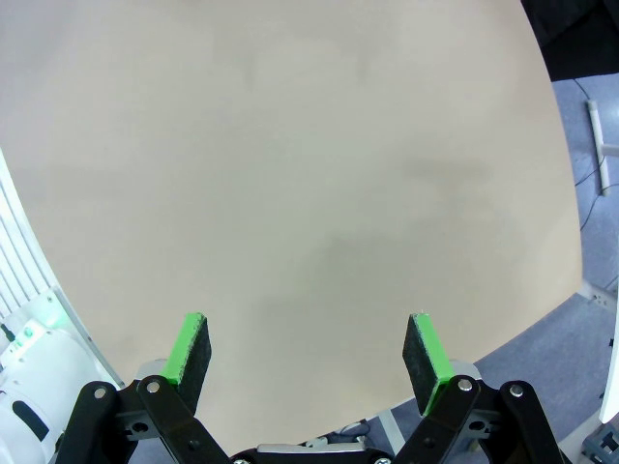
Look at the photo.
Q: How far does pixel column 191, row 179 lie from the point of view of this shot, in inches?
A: 11.6
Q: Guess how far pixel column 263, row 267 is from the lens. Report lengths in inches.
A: 12.7
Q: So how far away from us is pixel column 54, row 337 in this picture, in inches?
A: 16.4
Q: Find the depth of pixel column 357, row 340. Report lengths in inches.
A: 14.1
